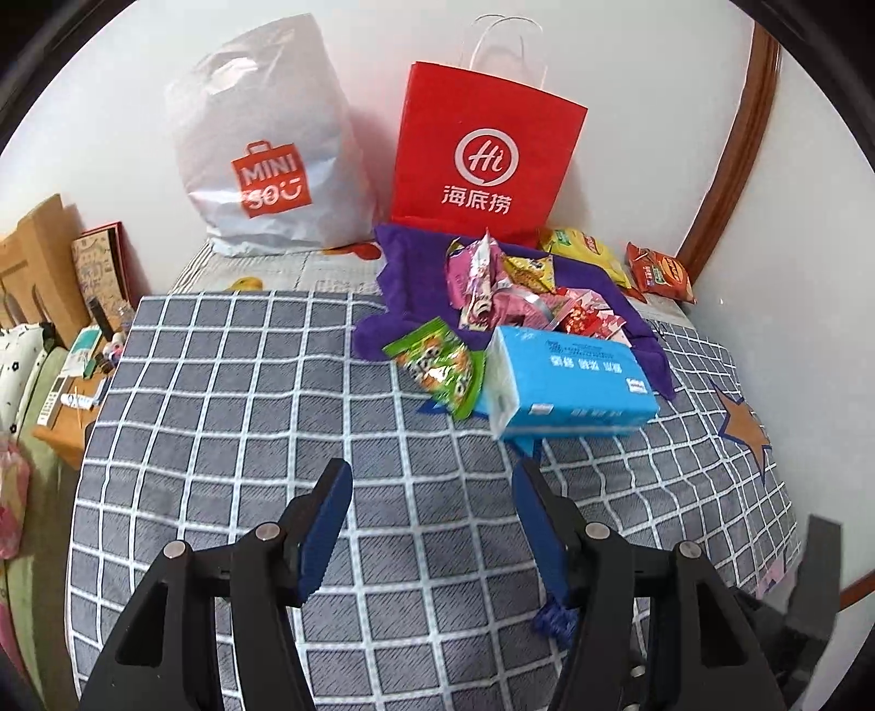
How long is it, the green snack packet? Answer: I make the green snack packet about 7.8 cm.
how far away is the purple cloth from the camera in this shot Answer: Looks like 36.1 cm.
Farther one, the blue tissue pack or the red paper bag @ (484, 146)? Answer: I think the red paper bag.
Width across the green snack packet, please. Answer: It measures about 4.9 cm.
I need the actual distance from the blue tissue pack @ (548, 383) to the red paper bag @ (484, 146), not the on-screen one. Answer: Roughly 32.1 cm.
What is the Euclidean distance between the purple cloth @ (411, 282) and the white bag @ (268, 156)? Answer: Somewhere around 23.3 cm.
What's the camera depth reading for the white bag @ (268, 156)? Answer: About 28.9 cm from the camera.
